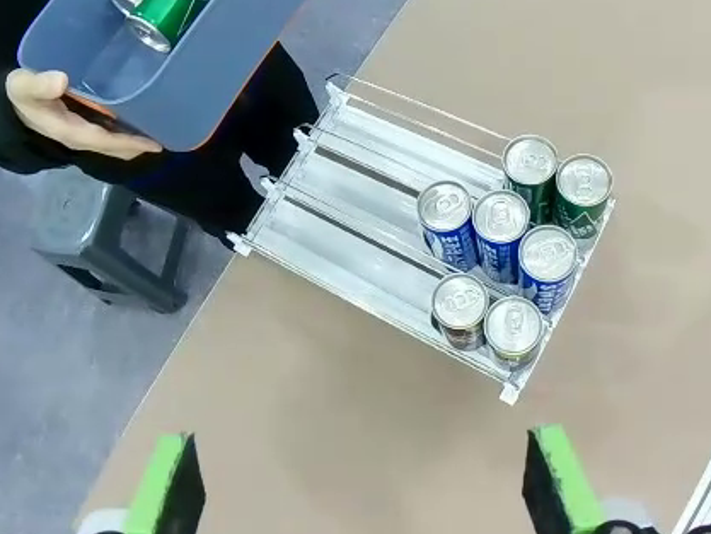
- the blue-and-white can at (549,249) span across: 0.048 m.
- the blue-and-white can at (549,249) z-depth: 0.514 m.
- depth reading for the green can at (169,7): 0.484 m.
